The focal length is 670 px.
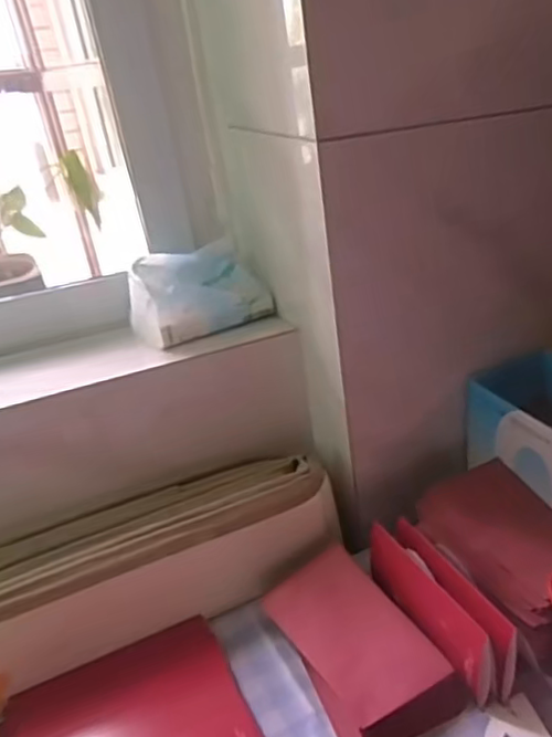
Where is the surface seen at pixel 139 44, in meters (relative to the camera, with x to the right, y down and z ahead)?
(-0.118, -0.298, 0.707)

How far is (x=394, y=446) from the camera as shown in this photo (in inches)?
26.64

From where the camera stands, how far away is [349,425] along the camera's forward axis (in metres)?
0.665

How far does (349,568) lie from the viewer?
2.014 feet

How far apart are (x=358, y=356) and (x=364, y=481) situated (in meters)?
0.135

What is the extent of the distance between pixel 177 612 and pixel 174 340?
264mm

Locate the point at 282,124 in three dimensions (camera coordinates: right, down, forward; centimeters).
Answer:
(1.2, -20.2, 60.7)

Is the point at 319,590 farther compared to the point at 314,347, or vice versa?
the point at 314,347

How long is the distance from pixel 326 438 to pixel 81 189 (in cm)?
45.4

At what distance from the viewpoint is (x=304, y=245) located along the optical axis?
0.637 metres

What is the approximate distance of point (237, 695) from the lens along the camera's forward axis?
0.558 m

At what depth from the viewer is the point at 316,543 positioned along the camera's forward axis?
0.670m

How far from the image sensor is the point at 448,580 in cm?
53.7

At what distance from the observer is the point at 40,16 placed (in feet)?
4.514

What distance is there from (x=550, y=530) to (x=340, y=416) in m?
0.232

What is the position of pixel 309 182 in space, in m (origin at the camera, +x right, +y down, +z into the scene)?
(0.034, -0.149, 0.583)

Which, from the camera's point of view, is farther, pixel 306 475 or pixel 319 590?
pixel 306 475

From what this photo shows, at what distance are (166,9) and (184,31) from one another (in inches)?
0.91

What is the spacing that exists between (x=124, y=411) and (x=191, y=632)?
46.0 centimetres

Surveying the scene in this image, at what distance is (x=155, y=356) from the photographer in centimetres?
71.3
